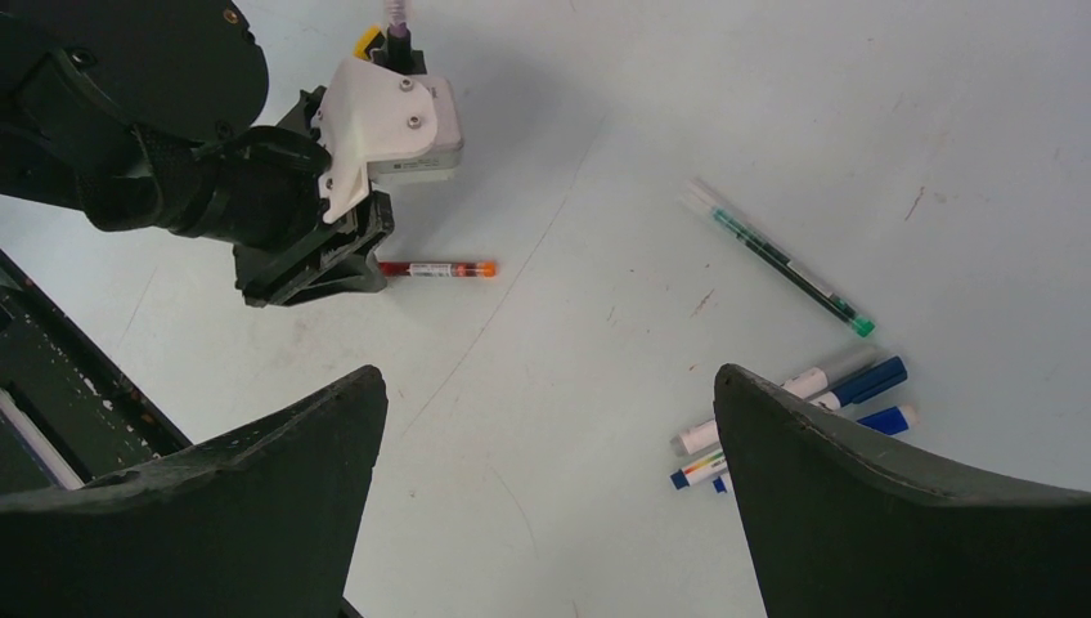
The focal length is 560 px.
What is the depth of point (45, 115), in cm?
16.0
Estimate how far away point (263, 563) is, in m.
0.088
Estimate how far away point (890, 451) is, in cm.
8.5
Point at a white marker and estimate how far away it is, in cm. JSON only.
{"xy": [857, 357], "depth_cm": 30.9}
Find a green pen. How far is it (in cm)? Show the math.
Position in the image: (703, 200)
Endpoints: (687, 188), (868, 333)
Size in the image = sqrt((868 - 687)^2 + (333 - 188)^2) = 232 px
Physical size: about 13.8 cm
Distance = focal length * physical size / size in the image = 560 * 13.8 / 232 = 33.3 cm
